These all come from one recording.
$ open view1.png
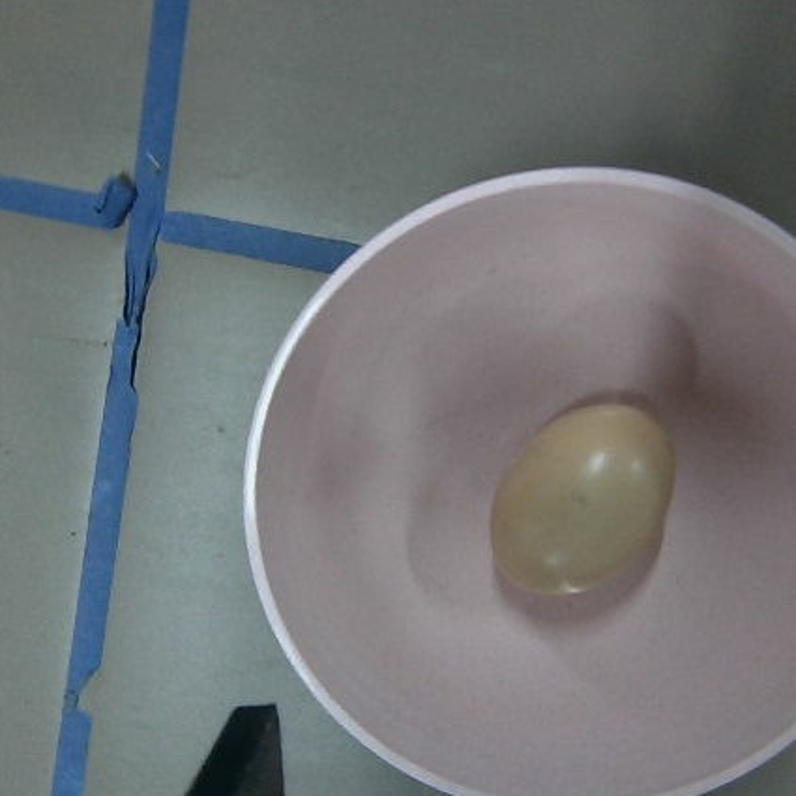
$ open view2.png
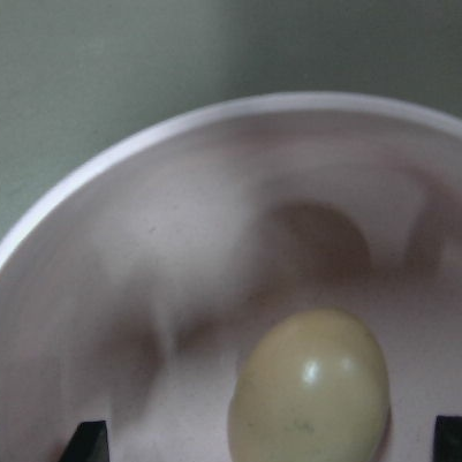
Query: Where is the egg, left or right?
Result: right
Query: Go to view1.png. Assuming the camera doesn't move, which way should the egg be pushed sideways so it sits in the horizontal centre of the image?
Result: left
